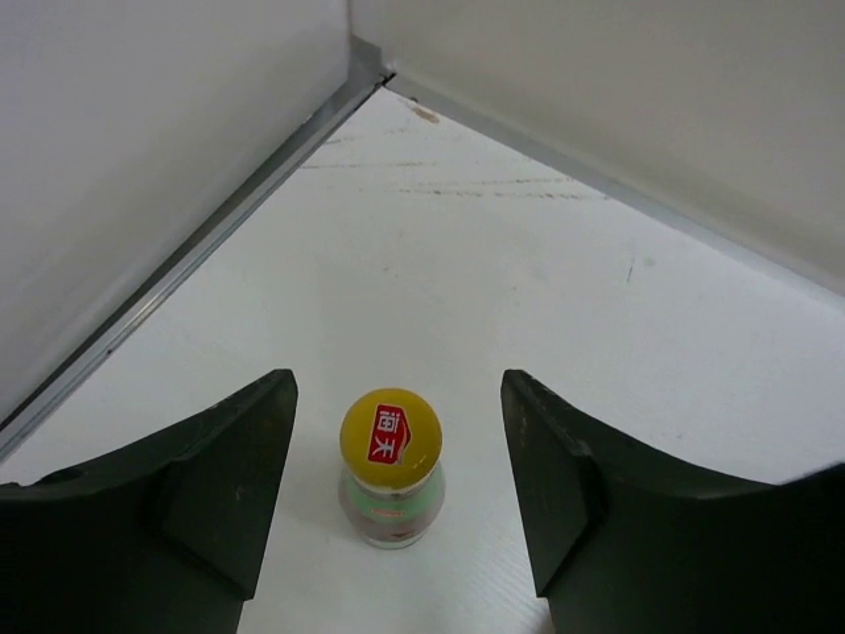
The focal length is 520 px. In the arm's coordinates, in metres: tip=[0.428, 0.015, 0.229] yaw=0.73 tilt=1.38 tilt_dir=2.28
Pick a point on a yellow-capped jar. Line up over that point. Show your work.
Yellow-capped jar: pixel (390, 456)
Spot straight below the gripper: (392, 407)
Error right in the picture ≈ -0.001 m
Error up in the picture ≈ -0.016 m
Picture right, in the arm's axes = (cos(yaw), sin(yaw)) = (cos(0.73), sin(0.73)) = (0.745, 0.667)
Picture up, in the arm's axes = (-sin(yaw), cos(yaw)) = (-0.667, 0.745)
Move = error right * picture right + error up * picture up = -0.001 * (0.745, 0.667) + (-0.016) * (-0.667, 0.745) = (0.010, -0.013) m
Goal = tip + move = (0.428, 0.015) + (0.010, -0.013) = (0.438, 0.002) m
Length of the move = sqrt(0.010^2 + (-0.013)^2) = 0.016 m
Lined up before moving (within 0.02 m)? 0.016 < 0.02, so yes
